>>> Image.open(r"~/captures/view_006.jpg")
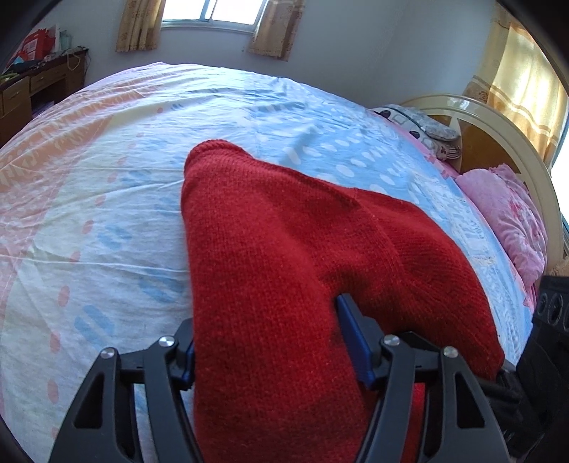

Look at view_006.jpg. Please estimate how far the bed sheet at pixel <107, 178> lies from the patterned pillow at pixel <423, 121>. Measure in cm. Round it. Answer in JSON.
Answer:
{"answer_cm": 151}
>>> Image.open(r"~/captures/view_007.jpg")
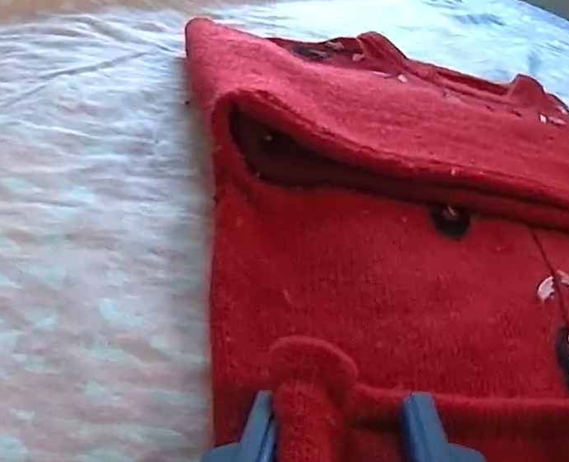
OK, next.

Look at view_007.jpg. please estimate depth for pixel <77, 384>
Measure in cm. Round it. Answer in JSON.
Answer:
{"answer_cm": 12}
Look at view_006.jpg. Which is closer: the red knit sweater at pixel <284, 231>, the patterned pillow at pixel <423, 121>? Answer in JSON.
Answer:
{"answer": "red knit sweater"}
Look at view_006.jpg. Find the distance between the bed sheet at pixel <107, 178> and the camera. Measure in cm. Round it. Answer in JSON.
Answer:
{"answer_cm": 16}
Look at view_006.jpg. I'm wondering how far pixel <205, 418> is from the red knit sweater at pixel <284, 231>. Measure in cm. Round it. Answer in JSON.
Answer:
{"answer_cm": 9}
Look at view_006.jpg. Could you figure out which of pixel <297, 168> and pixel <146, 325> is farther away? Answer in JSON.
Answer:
{"answer": "pixel <297, 168>"}
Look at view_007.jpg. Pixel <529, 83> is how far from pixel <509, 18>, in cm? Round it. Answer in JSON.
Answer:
{"answer_cm": 56}
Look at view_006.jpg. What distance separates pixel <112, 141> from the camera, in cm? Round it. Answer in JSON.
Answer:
{"answer_cm": 19}
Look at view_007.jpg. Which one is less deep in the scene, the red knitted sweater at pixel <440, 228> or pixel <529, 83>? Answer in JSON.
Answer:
{"answer": "red knitted sweater at pixel <440, 228>"}
